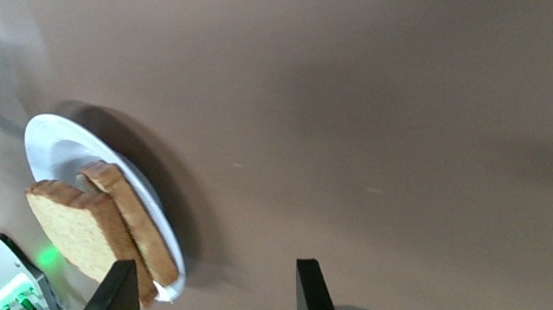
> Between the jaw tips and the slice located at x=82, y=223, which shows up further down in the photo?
the jaw tips
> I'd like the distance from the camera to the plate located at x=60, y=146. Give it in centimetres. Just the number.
45.2
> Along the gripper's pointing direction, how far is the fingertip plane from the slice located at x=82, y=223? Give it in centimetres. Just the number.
22.1
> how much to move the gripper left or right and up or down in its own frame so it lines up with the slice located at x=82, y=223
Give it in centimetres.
left 12.7, then down 6.1
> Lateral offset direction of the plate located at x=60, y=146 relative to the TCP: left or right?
left
